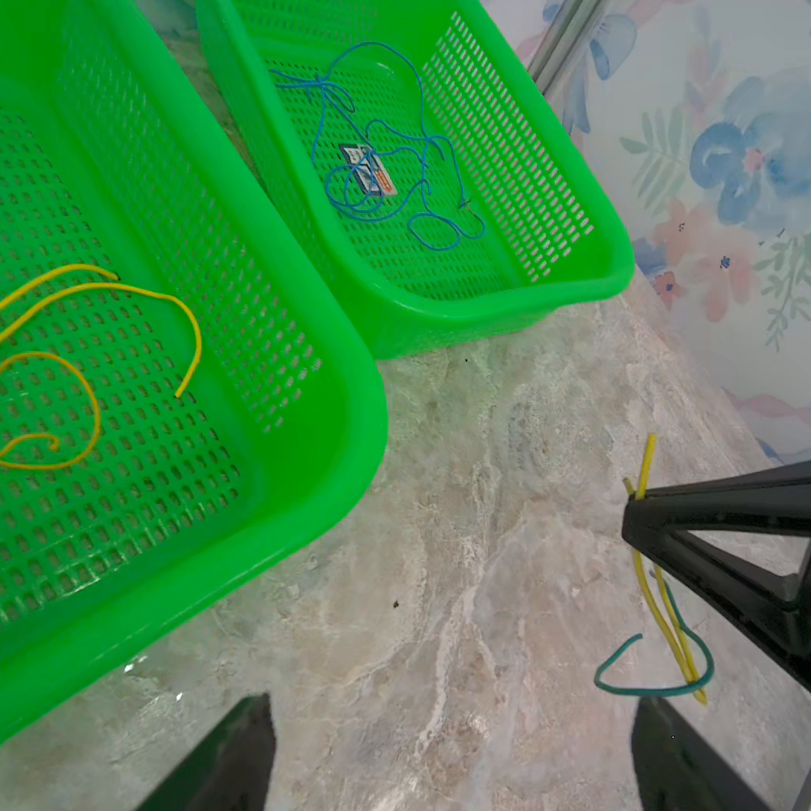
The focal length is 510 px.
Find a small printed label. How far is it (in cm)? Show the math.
Position in the image: (372, 176)
Edge pixels: (355, 144), (382, 194)
Apparent size = sqrt((382 - 355)^2 + (194 - 144)^2) = 57 px
Actual size: about 5.0 cm
Depth = focal length * actual size / apparent size = 510 * 5.0 / 57 = 44.7 cm
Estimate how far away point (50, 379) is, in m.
0.26
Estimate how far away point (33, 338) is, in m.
0.26
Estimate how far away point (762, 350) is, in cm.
57.5
